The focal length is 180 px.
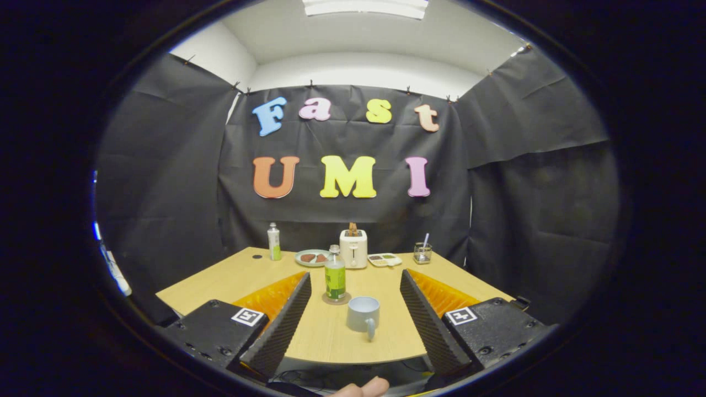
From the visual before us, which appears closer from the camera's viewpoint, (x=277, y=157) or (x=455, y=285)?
(x=455, y=285)

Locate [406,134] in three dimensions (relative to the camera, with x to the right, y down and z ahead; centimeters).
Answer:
(34.7, -54.9, 114.9)

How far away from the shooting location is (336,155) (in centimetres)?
109.9

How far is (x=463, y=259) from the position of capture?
3.749 feet

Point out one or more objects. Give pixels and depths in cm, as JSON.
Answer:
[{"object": "round coaster", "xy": [335, 299], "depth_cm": 47.1}, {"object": "green label", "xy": [334, 273], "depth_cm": 47.8}, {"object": "grey mug", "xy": [363, 315], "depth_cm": 31.7}]

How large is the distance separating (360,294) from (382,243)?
0.59 meters

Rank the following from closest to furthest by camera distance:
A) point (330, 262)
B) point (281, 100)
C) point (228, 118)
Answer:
point (330, 262) → point (228, 118) → point (281, 100)

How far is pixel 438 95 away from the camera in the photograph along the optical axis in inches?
47.09

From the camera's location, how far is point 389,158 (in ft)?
3.72

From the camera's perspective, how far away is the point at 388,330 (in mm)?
316

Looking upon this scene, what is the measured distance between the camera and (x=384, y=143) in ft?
3.74

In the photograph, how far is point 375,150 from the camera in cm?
113.0

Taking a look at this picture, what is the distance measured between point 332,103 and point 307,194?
31.27 inches

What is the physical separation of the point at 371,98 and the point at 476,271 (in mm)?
1675

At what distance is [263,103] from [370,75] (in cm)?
93.4

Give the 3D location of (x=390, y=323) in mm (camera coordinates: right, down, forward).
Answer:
(84, 360, 345)

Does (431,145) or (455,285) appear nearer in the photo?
(455,285)

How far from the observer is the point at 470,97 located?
0.94 meters
